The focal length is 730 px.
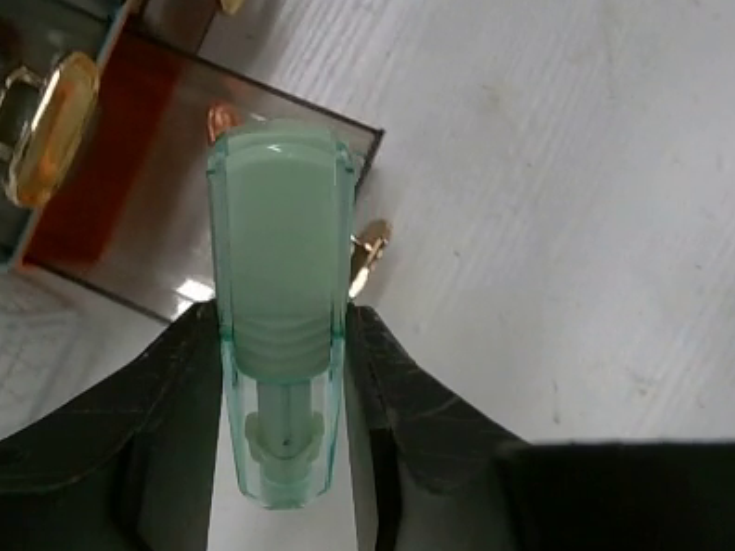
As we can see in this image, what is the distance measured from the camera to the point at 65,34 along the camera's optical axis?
0.574 ft

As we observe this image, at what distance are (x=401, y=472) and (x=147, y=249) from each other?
9.11 inches

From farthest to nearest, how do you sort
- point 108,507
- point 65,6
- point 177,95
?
point 177,95 > point 65,6 > point 108,507

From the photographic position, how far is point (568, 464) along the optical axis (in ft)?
0.112

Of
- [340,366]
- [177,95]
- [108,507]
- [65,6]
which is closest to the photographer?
[108,507]

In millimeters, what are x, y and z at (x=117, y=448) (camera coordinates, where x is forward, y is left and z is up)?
(76, 26, -18)

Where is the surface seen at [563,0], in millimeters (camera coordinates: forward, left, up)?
(282, -76, 107)

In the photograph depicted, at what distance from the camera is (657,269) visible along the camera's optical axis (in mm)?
285

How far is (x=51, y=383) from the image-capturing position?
0.916 feet

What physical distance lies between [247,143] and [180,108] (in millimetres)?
161

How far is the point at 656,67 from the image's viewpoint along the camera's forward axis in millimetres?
284

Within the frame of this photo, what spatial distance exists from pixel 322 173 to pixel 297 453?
2.41 inches

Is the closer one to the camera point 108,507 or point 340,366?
point 108,507

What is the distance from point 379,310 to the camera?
0.283m

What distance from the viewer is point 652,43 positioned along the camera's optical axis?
0.284m

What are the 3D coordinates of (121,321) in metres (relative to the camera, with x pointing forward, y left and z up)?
(0.280, 0.097, -0.018)

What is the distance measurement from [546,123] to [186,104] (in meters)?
0.140

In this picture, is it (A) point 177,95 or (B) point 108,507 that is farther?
(A) point 177,95

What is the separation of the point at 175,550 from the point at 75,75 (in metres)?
0.117

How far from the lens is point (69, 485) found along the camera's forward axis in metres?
0.058

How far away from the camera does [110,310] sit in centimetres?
28.0

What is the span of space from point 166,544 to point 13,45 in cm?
12.2

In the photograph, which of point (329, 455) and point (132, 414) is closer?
point (132, 414)
